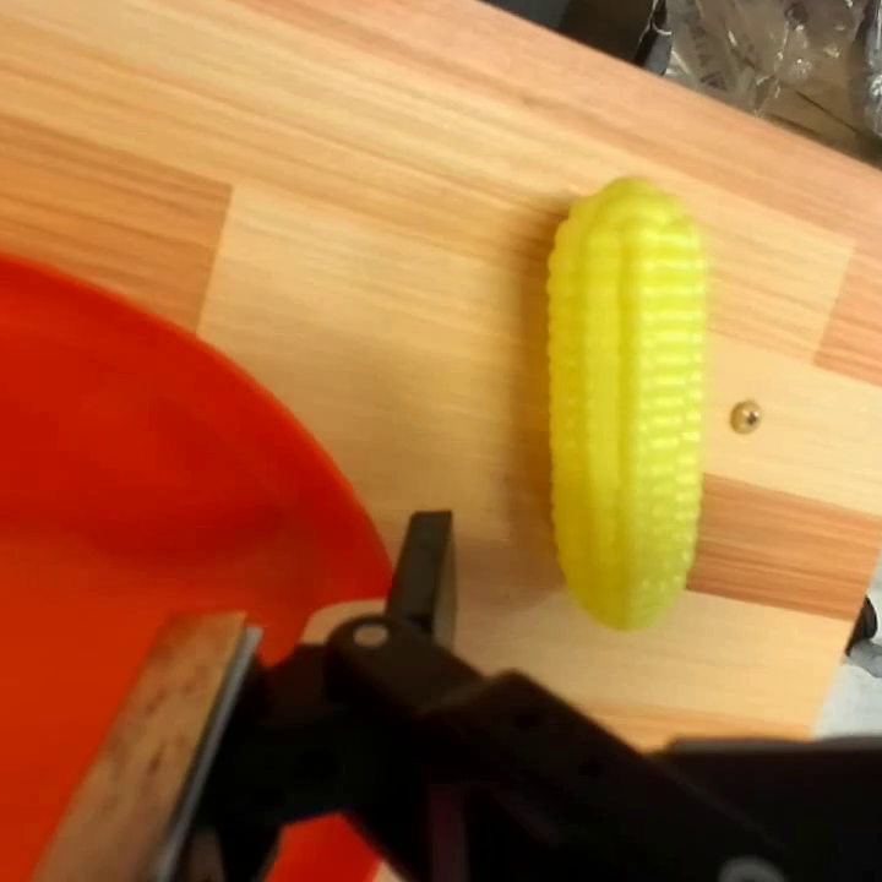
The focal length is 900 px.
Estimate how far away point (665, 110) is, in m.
0.19
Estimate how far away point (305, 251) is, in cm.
17.3
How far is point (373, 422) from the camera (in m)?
0.18
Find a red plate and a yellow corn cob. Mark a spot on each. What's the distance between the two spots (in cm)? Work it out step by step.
Red plate: at (44, 485), depth ~ 16.4 cm
Yellow corn cob: at (627, 265), depth ~ 16.7 cm
Offset across the image ~ 11.4 cm
Depth offset = 16.7 - 16.4 = 0.3 cm
Straight-line distance = sqrt(offset across the image**2 + depth offset**2) = sqrt(11.4**2 + 0.3**2) = 11.4 cm
